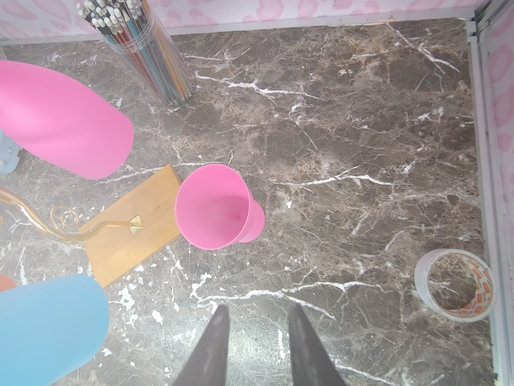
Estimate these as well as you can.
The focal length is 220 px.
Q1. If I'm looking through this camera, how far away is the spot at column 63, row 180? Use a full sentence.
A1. From the viewpoint of this photo, the spot at column 63, row 180 is 46.3 centimeters away.

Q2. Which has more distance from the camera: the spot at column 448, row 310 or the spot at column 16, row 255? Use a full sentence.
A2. Of the spot at column 16, row 255 and the spot at column 448, row 310, the camera is farther from the spot at column 16, row 255.

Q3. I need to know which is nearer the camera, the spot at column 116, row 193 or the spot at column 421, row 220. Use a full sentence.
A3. Between the spot at column 116, row 193 and the spot at column 421, row 220, the lens is nearest to the spot at column 421, row 220.

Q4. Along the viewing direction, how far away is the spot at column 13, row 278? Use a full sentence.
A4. Along the camera's viewing axis, the spot at column 13, row 278 is 43.9 centimeters out.

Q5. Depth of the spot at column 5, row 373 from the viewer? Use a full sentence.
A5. The spot at column 5, row 373 appears at a camera distance of 13.9 centimeters.

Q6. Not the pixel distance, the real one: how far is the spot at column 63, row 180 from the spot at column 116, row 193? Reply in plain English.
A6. Straight-line distance, the spot at column 63, row 180 to the spot at column 116, row 193: 13.6 centimeters.

